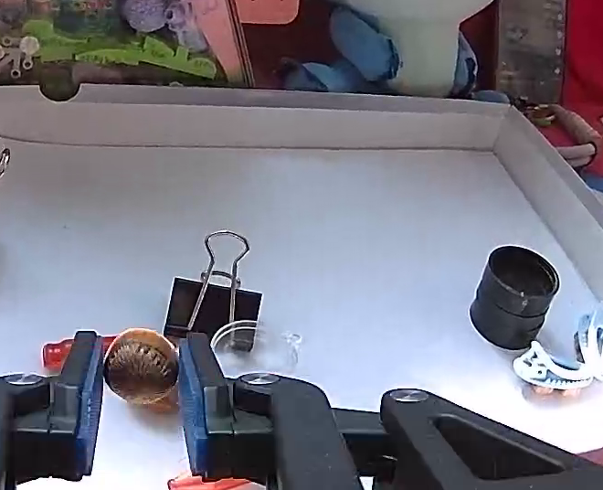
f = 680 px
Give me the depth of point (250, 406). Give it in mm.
106 millimeters from the camera.
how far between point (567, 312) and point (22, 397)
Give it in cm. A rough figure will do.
About 28 centimeters, straight-line.
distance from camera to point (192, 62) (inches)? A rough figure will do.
Depth: 13 inches.
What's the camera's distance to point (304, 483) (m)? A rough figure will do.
Somewhere near 0.08 meters.
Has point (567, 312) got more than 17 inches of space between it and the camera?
No
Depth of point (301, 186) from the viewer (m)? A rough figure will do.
Around 0.34 meters.
